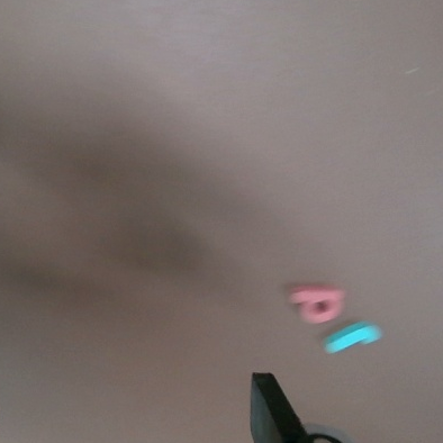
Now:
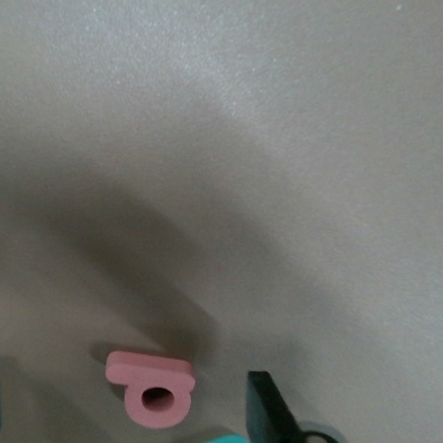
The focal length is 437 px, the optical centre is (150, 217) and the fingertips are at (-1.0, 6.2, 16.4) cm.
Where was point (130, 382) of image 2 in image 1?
[307, 300]
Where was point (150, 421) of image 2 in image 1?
[318, 319]
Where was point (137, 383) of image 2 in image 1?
[311, 300]
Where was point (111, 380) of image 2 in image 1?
[293, 301]
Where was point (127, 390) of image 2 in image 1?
[303, 305]
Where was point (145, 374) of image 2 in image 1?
[314, 295]
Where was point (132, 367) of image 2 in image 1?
[307, 292]
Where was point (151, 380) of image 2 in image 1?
[318, 297]
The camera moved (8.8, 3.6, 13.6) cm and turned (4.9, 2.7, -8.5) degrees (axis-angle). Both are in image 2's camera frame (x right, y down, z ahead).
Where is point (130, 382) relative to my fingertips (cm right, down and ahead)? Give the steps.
Same point in image 1: (307, 300)
Lens distortion: small
With the camera's turn undone = (307, 300) rotated by (-4.9, -2.7, 8.5) degrees = (271, 359)
Parallax in x = 271 − 130 = 141 px
Pixels from centre = 271 − 150 = 121 px
Depth = (focal length × move right − pixels from centre × move ahead) ÷ parallax = (437 × 8.8 − 121 × 13.6) ÷ 141 = (3845.6 − 1645.6) ÷ 141 = 2200 ÷ 141 = 15.6 cm
Right of the camera = (x − centre x) × depth ÷ focal length = (130 − 150) × 15.6 ÷ 437 = -0.7 cm
Down from the camera = (y − centre y) × depth ÷ focal length = (382 − 217) × 15.6 ÷ 437 = 5.9 cm
From the fingertips = (right, down, depth) − fingertips = (-0.7, 5.9, 15.6) − (-1.0, 6.2, 16.4) = (0.3, -0.3, -0.8) cm
Is that point where the fingertips would close? yes
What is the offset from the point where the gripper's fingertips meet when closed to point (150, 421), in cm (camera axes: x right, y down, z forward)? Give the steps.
Same point in image 1: (318, 319)
Lens distortion: small
With the camera's turn undone = (318, 319) rotated by (-4.9, -2.7, 8.5) degrees = (279, 380)
Parallax in x = 279 − 150 = 129 px
Pixels from centre = 279 − 150 = 129 px
Depth = (focal length × move right − pixels from centre × move ahead) ÷ parallax = (437 × 8.8 − 129 × 13.6) ÷ 129 = (3845.6 − 1754.4) ÷ 129 = 2091.2 ÷ 129 = 16.2 cm
Right of the camera = (x − centre x) × depth ÷ focal length = (150 − 150) × 16.2 ÷ 437 = 0.0 cm
Down from the camera = (y − centre y) × depth ÷ focal length = (421 − 217) × 16.2 ÷ 437 = 7.6 cm
From the fingertips = (right, down, depth) − fingertips = (0.0, 7.6, 16.2) − (-1.0, 6.2, 16.4) = (1.0, 1.4, -0.2) cm
Is that point where the fingertips would close? maybe
